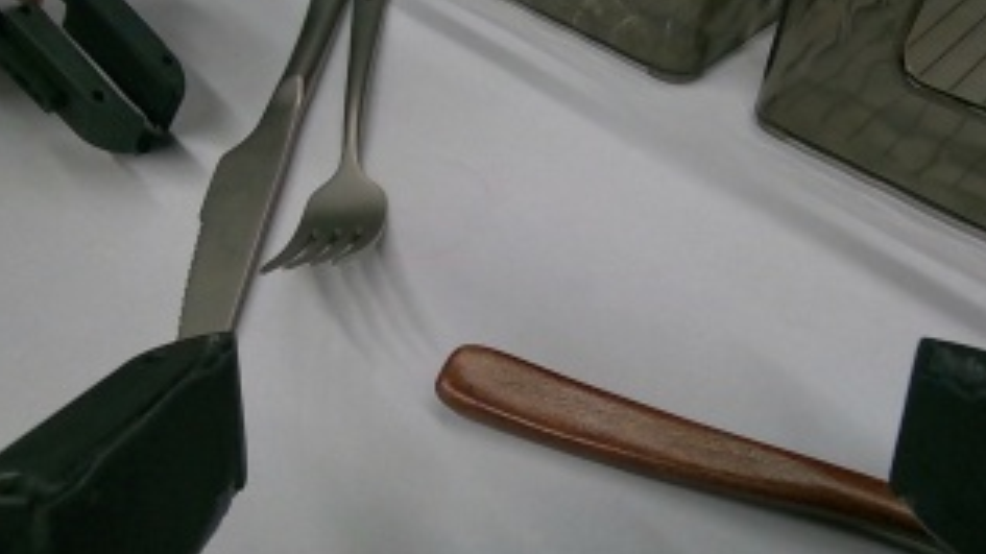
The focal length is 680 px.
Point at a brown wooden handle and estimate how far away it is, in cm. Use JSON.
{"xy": [496, 389], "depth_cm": 14.6}
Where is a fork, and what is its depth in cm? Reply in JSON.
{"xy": [342, 220], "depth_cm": 18.3}
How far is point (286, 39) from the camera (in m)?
0.247
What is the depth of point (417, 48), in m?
0.239
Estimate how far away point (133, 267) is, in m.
0.181
